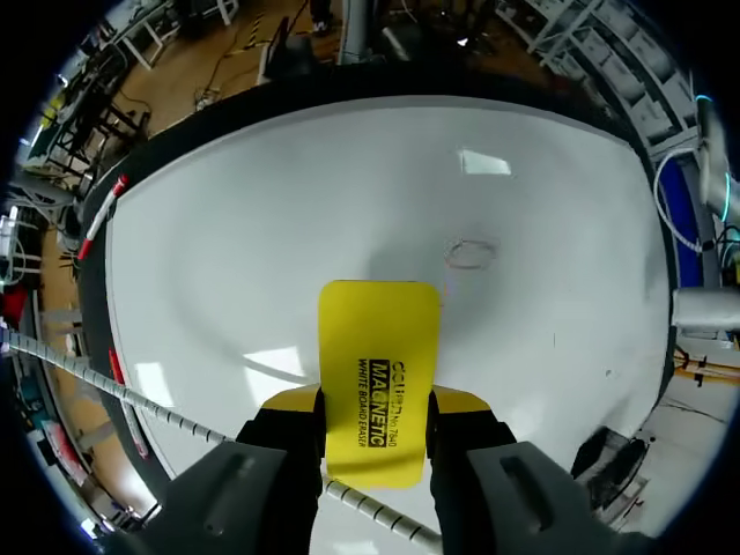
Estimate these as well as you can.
pixel (442, 192) depth beyond the eraser at pixel (378, 382): 8.4 cm.
the eraser at pixel (378, 382) to pixel (442, 192) dist: 14.6 cm.
pixel (479, 352) observed depth: 17.3 cm.
nearer of pixel (464, 387) and pixel (337, 340): Pixel (337, 340).
real distance pixel (464, 387) to pixel (264, 348): 15.6 cm.
depth reading for pixel (264, 348): 16.1 cm.
